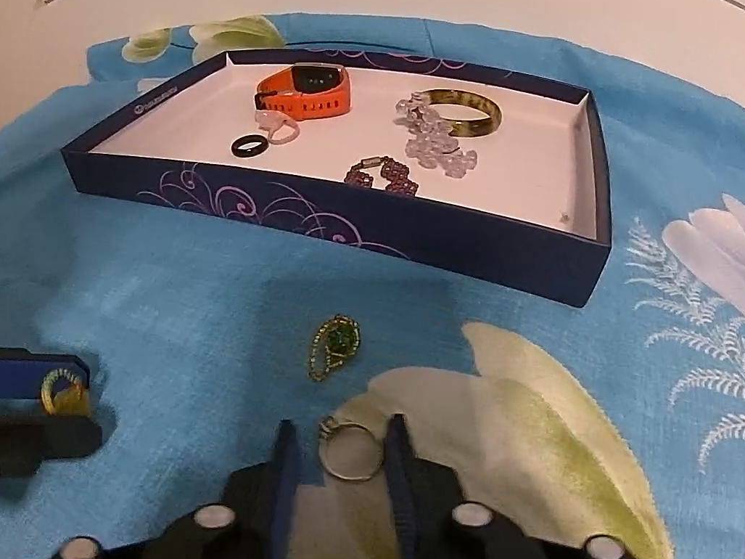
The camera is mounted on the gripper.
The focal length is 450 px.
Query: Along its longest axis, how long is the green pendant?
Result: ~23 millimeters
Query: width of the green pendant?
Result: ~15 millimeters
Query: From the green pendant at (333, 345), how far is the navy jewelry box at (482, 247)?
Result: ~65 millimeters
